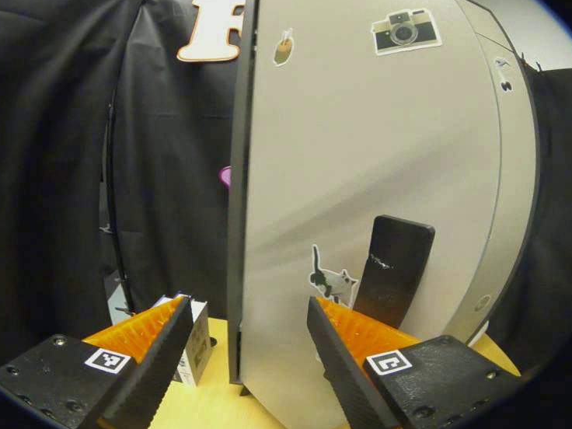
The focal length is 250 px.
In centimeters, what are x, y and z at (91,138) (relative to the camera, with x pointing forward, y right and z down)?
(47.8, -51.0, -21.9)

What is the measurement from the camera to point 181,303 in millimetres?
133

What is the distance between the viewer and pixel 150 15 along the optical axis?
1.501 feet

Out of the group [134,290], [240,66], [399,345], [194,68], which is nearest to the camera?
[399,345]

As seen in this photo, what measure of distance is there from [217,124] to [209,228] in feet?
1.072

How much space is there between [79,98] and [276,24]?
21.73 inches

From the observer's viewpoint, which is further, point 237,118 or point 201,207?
point 201,207

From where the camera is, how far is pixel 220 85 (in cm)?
55.0

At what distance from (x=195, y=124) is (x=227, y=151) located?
0.123 meters

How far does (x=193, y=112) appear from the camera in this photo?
1.895 ft

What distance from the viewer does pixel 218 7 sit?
45.6cm

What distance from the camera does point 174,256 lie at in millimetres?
684

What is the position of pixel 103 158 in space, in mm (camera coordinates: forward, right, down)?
(551, -515, -171)

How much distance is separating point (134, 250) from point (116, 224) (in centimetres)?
10.5

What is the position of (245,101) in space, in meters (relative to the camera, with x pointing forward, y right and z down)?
(0.254, -0.043, -0.147)

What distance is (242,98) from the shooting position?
25.5 cm

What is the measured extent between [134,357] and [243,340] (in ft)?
1.042

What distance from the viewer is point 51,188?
0.402 meters

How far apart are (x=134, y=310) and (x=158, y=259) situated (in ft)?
0.883

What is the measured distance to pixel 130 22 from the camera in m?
0.420

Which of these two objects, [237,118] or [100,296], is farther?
[100,296]

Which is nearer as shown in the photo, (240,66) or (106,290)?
(240,66)

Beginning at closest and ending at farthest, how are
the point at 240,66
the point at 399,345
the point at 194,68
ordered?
the point at 399,345 < the point at 240,66 < the point at 194,68
